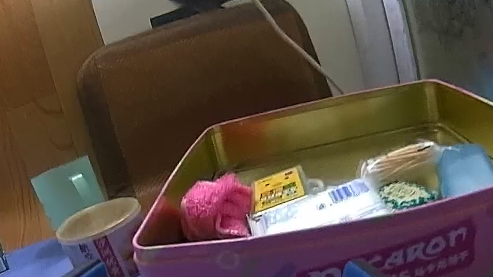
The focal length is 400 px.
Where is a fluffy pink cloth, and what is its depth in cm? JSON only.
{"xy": [214, 205], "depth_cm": 30.8}
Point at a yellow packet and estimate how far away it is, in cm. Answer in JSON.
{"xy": [279, 190], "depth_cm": 35.2}
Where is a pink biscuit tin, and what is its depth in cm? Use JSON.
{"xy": [419, 247], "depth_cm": 19.3}
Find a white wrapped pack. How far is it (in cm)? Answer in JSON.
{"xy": [318, 209], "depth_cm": 28.1}
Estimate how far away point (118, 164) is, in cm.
54.9
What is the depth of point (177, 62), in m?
0.55
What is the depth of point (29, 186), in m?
0.55
